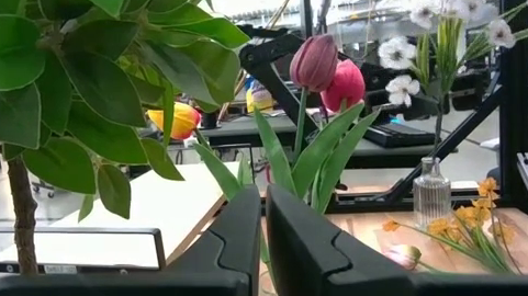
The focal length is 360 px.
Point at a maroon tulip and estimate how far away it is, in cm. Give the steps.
Location: (313, 64)
Opposite edges: (304, 85), (329, 35)
Size in the image = √((329 − 304)² + (85 − 35)²) = 56 px
Physical size ≈ 4.5 cm
Distance from the camera = focal length × physical size ÷ size in the image = 360 × 4.5 ÷ 56 = 28.9 cm
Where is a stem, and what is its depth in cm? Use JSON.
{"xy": [23, 201], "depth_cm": 16.5}
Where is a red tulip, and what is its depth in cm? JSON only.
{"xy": [348, 87], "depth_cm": 29.8}
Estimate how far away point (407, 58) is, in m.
0.665
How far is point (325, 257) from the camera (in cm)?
6.3
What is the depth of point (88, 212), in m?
0.201
